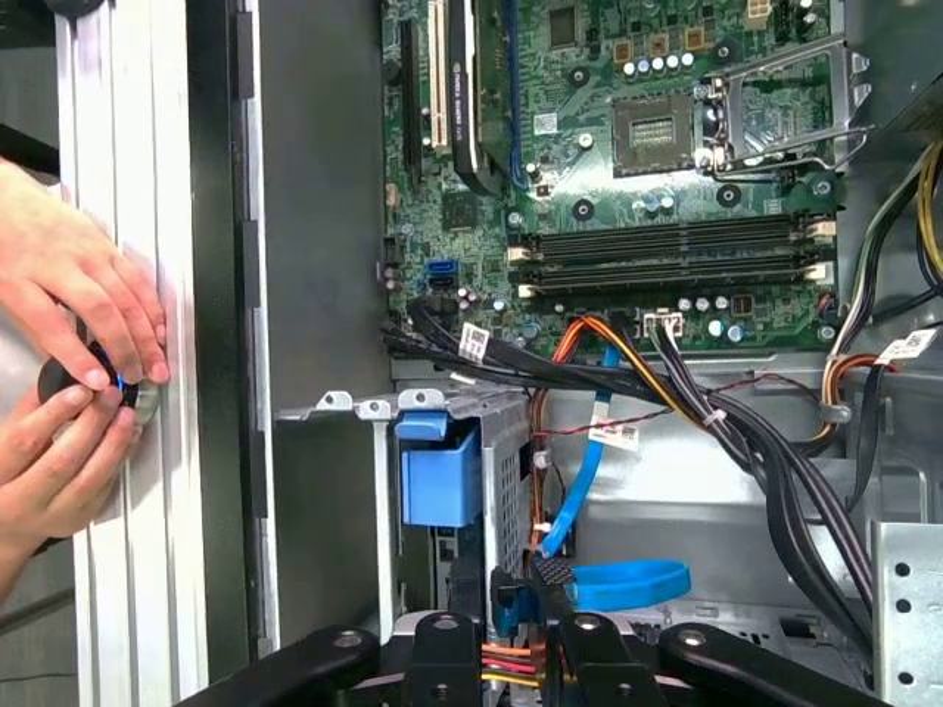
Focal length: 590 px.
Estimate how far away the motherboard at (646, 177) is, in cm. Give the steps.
Real size ≈ 24.4 cm
Edges: (386, 177), (836, 177)
Size in the image = 836 - 386 = 450 px
Distance from the camera = focal length · real size / size in the image = 590 · 24.4 / 450 = 32.0 cm
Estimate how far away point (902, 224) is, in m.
0.281
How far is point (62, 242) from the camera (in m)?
0.403
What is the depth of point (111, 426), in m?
0.405
